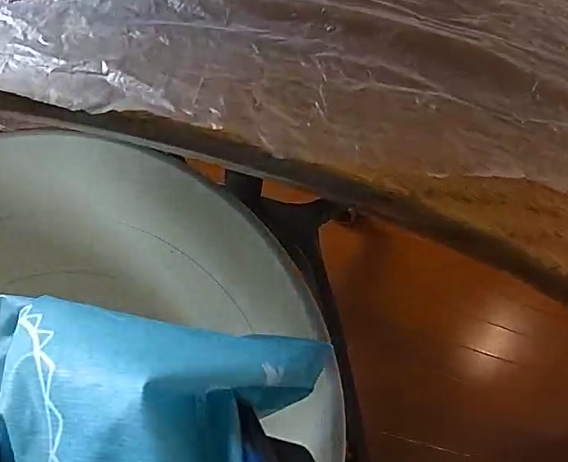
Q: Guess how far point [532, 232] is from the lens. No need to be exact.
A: Around 0.10 metres.
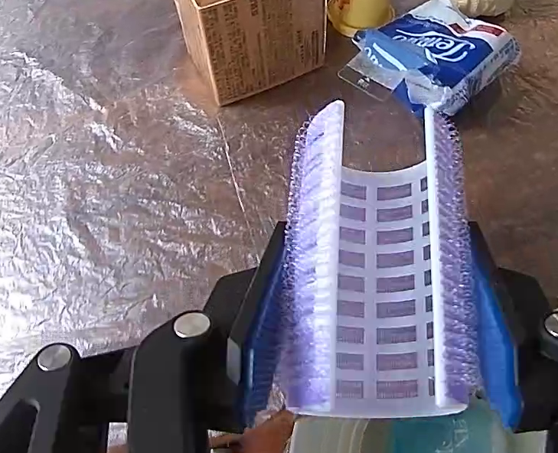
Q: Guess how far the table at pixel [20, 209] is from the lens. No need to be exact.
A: Around 0.19 metres.
